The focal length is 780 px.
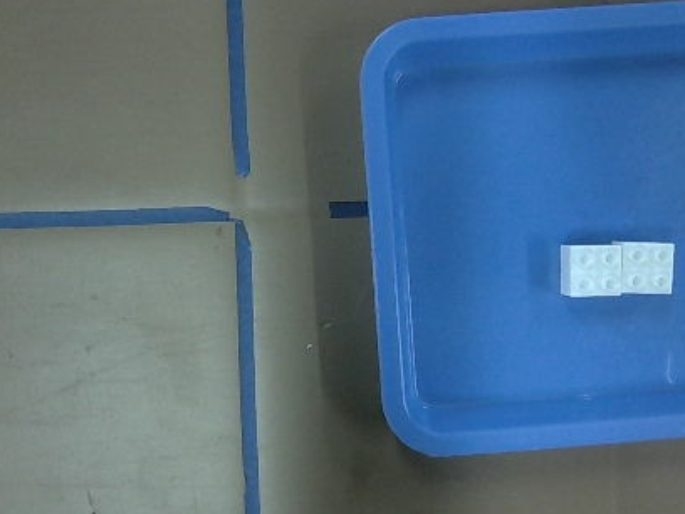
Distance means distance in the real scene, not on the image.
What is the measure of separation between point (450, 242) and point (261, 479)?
19.8 cm

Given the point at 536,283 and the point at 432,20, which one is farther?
the point at 536,283

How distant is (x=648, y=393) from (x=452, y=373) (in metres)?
0.129

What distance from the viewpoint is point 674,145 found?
51.0cm

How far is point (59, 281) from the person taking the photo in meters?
0.496

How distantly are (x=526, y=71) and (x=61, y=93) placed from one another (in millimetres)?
297

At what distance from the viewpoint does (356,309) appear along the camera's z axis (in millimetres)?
507

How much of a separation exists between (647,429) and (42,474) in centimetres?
38.7

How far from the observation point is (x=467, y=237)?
0.506 meters

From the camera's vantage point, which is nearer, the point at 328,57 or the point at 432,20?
the point at 432,20

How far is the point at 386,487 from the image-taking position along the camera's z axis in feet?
1.686

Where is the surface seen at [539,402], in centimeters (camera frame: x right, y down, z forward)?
(12.9, 9.5, 51.4)

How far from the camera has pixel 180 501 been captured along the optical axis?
507mm

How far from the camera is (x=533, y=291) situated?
511mm

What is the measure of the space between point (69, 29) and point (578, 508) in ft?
1.487

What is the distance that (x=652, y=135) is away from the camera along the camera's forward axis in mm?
509

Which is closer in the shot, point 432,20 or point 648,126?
point 432,20

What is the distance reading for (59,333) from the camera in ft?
1.633

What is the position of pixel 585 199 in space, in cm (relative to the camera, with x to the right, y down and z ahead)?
(15.7, -3.8, 50.9)

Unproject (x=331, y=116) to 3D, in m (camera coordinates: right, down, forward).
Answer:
(-0.007, -0.090, 0.499)

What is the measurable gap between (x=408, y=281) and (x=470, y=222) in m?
0.055
